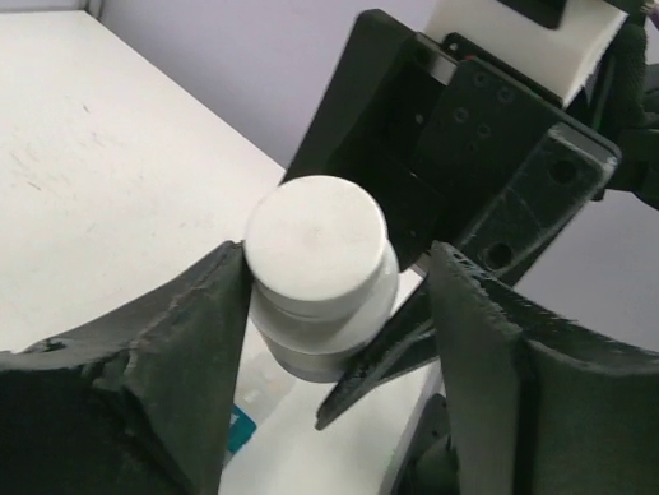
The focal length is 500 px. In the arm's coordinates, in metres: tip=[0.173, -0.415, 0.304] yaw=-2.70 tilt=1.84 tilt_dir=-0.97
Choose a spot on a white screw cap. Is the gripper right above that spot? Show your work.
White screw cap: at (316, 236)
Spot straight below the gripper: (339, 254)
Error right in the image ≈ -0.012 m
Error up in the image ≈ -0.011 m, ignoring height (the point only appears above the landing spot because of the viewpoint)
Image right, in the arm's axes = (cos(yaw), sin(yaw)) = (cos(-2.70), sin(-2.70)) = (-0.904, -0.427)
Image up, in the arm's axes = (-sin(yaw), cos(yaw)) = (0.427, -0.904)
Move = error right × image right + error up × image up = -0.012 × (-0.904, -0.427) + (-0.011) × (0.427, -0.904) = (0.006, 0.015) m
Goal = tip + move = (0.173, -0.415) + (0.006, 0.015) = (0.179, -0.400) m
Distance to move = √(0.006² + 0.015²) = 0.016 m
Lined up (within 0.02 m)? 0.016 < 0.02, so yes
